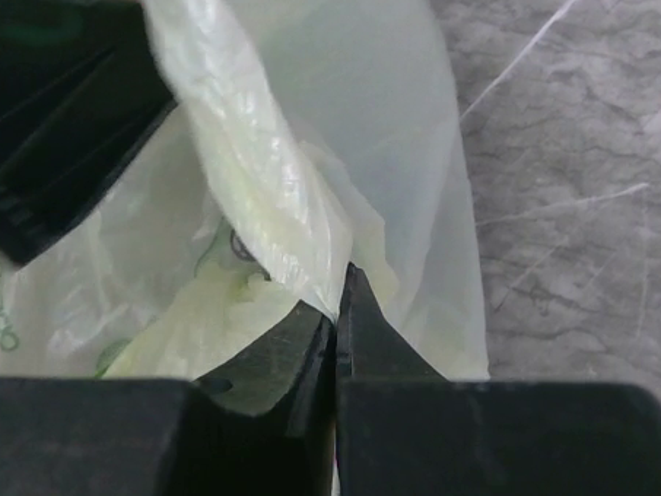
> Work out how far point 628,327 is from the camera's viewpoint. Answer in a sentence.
The camera depth at point 628,327 is 250mm.
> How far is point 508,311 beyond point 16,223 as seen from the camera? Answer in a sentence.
The depth offset of point 508,311 relative to point 16,223 is 133mm.
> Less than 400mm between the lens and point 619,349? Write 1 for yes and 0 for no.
1
